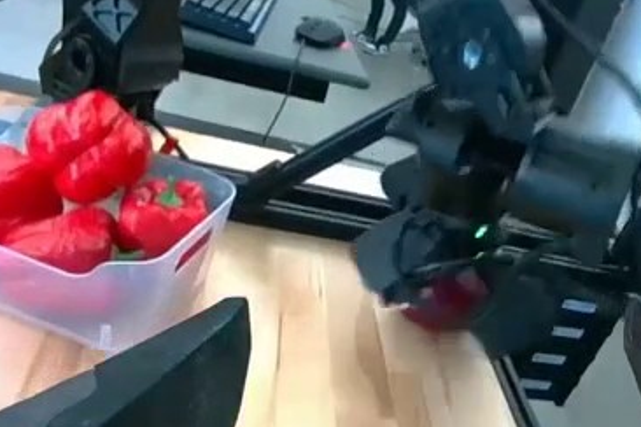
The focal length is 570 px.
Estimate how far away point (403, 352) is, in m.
0.465
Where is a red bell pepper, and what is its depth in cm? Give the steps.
Position in the image: (88, 140)
Edge pixels: (55, 103), (123, 186)
Size in pixels = √((123 - 55)² + (186 - 103)²) = 107 px
Actual size ≈ 7.1 cm
Distance from the camera = focal length × actual size / size in pixels = 570 × 7.1 / 107 = 37.8 cm
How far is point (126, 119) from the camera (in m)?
0.401
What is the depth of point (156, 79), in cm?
48.8
